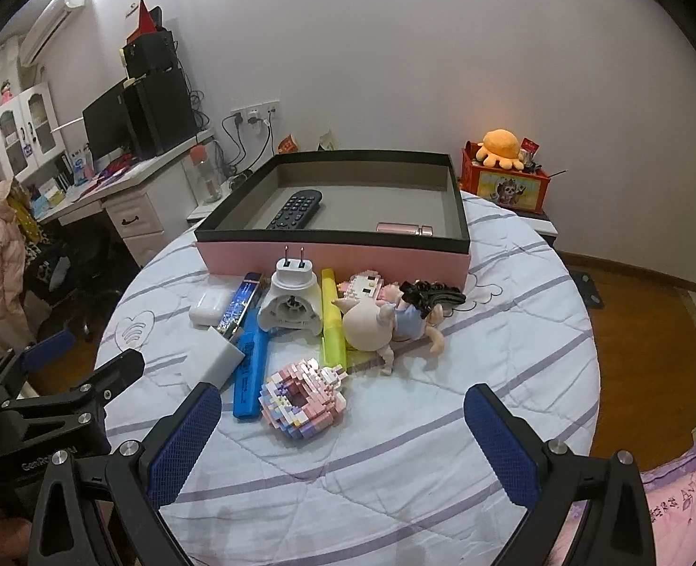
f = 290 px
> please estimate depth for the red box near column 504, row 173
about 0.88 meters
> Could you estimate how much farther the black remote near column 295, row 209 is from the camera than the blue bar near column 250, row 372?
about 0.16 meters
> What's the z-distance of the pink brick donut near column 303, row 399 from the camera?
about 0.18 meters
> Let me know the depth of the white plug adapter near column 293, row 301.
about 0.23 meters
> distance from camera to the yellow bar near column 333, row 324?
about 0.22 meters
